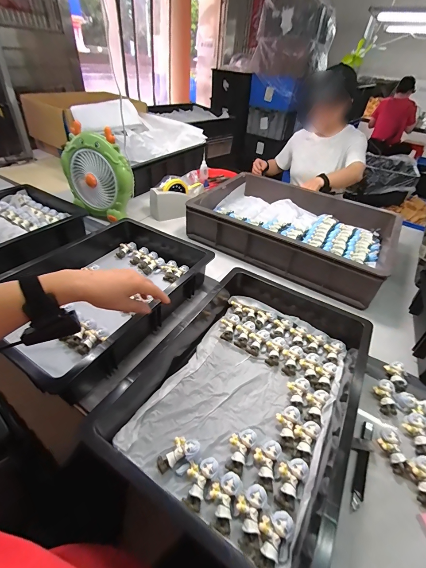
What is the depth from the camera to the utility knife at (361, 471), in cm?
40.7
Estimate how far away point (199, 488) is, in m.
0.346
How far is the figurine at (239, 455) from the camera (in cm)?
39.4
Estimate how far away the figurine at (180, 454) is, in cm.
37.8
